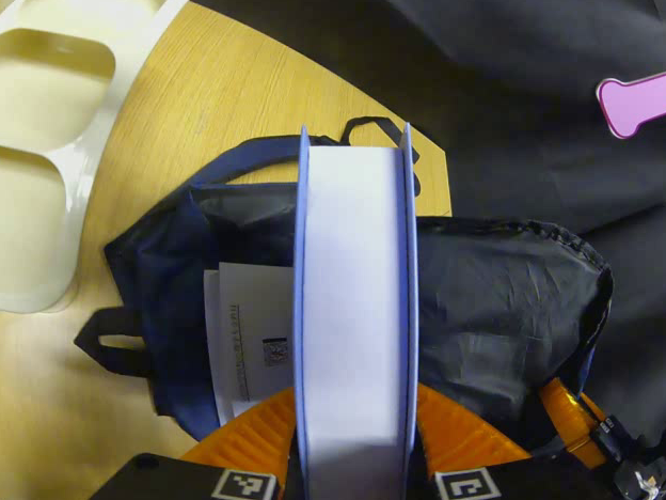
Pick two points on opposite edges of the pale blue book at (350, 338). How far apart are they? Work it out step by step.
Real size ≈ 4.3 cm
Edge pixels: (290, 338), (417, 338)
Apparent size = 417 - 290 = 127 px
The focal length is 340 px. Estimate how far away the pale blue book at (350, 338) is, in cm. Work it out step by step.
Depth = focal length × real size / apparent size = 340 × 4.3 / 127 = 11.5 cm
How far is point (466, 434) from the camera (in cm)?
9.4
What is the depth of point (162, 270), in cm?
22.8
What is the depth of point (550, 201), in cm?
68.3
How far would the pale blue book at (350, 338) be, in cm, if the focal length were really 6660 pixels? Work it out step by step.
Depth = focal length × real size / apparent size = 6660 × 4.3 / 127 = 225.5 cm
